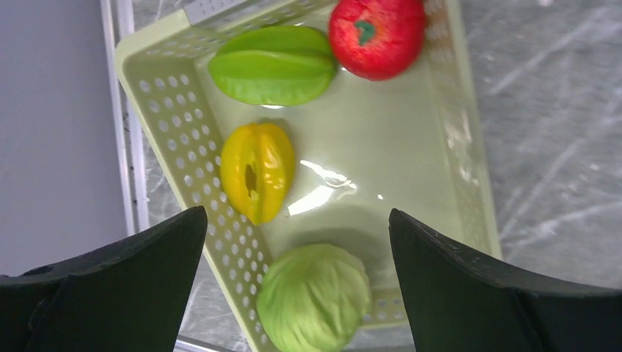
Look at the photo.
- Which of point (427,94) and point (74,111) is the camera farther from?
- point (74,111)
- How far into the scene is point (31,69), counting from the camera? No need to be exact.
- Estimated at 27 centimetres.
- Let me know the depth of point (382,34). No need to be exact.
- It's roughly 18 centimetres from the lens.
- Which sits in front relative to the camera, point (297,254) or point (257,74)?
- The closer one is point (257,74).
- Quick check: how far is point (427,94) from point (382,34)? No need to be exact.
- Somewhere around 9 centimetres.
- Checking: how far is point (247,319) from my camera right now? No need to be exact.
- Maybe 28 centimetres.
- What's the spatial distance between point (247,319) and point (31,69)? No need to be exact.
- approx 28 centimetres
